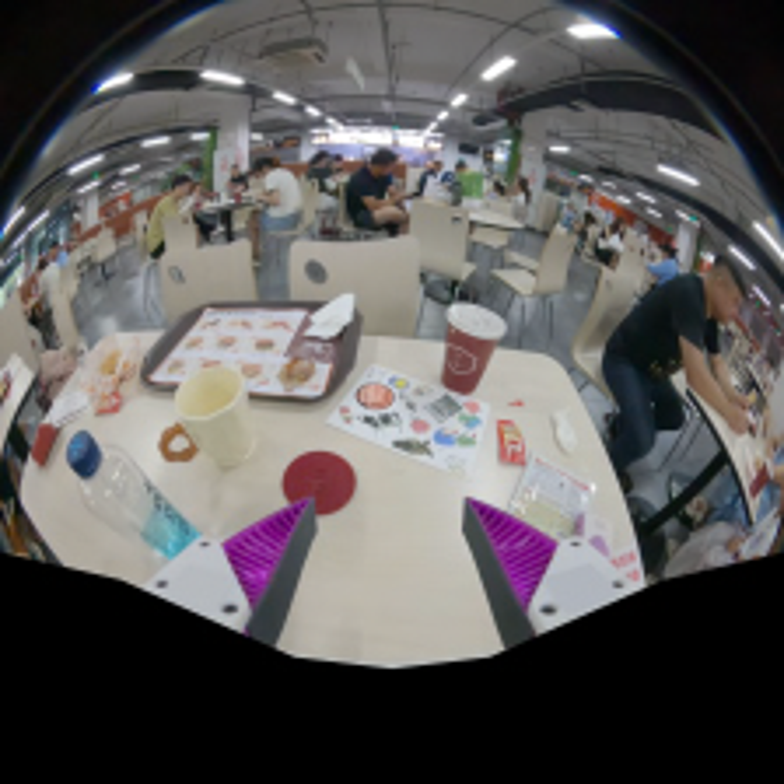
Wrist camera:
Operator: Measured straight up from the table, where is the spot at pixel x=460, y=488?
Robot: 0.0 centimeters
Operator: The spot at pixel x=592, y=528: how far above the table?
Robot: 2.7 centimeters
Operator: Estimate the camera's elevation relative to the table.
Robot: 33.0 centimeters
